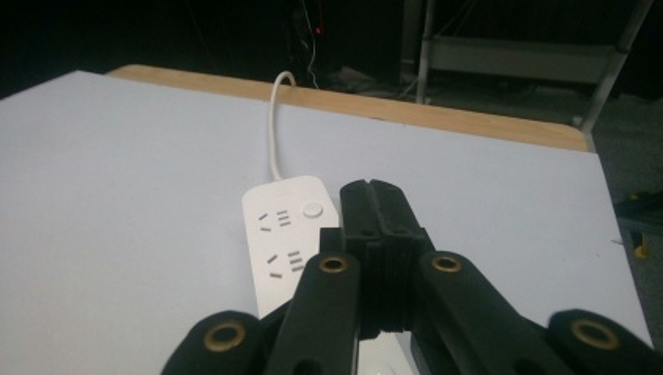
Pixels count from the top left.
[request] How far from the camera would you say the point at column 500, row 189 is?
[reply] approx. 32.2 centimetres
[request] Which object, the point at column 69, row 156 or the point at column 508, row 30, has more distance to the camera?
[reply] the point at column 508, row 30
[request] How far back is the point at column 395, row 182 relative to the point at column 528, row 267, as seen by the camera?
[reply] approx. 8.4 centimetres
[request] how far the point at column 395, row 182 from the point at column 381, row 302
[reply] approx. 26.2 centimetres
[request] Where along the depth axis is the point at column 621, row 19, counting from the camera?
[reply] approx. 153.7 centimetres
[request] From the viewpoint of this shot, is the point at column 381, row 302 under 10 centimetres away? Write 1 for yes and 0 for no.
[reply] 1
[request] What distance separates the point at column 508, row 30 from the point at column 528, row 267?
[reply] approx. 189.7 centimetres
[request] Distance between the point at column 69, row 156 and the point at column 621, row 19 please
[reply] approx. 210.9 centimetres
